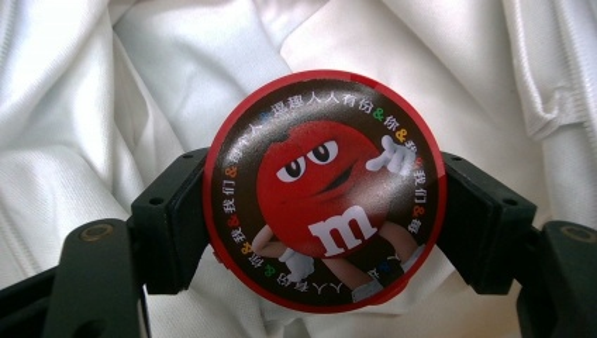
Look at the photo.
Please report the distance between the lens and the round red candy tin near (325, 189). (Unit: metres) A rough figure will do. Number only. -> 0.08
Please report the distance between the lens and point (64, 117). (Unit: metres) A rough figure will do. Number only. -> 0.12
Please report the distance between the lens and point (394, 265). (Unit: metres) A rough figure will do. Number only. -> 0.08
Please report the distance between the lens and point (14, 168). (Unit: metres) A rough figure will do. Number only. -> 0.11
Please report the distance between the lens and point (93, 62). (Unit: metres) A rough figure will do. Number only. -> 0.13
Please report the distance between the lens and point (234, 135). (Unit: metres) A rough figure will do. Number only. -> 0.08
